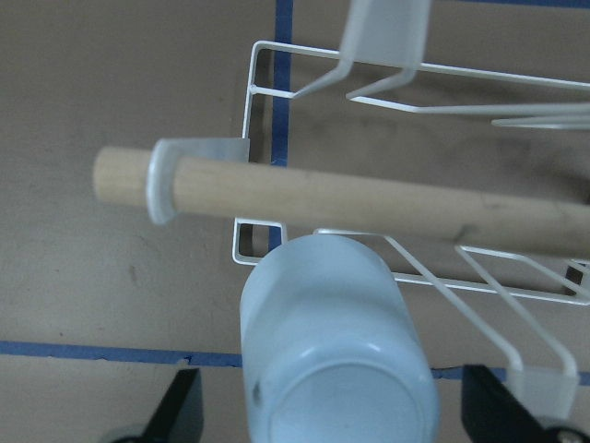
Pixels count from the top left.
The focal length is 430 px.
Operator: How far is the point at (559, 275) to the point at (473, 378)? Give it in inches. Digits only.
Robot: 7.1
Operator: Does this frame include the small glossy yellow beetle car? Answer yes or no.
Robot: No
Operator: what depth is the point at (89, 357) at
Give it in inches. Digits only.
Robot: 11.5
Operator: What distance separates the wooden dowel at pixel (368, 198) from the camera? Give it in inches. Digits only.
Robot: 3.7
